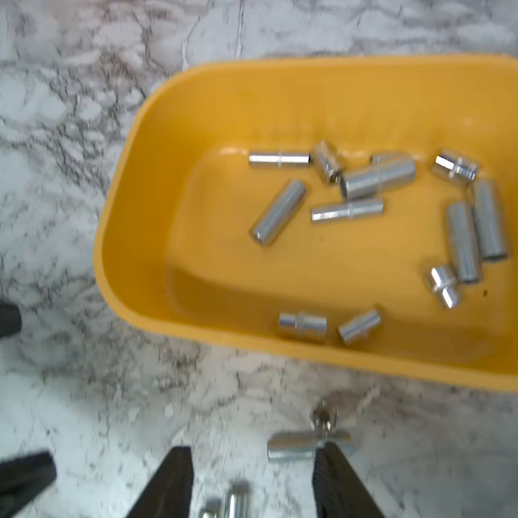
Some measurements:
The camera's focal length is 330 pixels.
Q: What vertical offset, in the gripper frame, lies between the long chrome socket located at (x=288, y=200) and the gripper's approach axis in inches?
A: up: 1.3
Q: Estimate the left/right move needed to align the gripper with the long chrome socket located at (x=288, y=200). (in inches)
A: right: 0.9
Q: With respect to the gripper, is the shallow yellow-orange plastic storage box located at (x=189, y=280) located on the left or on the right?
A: left
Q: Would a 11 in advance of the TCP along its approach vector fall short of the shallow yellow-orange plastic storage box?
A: no
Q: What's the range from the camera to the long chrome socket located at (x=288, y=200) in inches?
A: 9.1
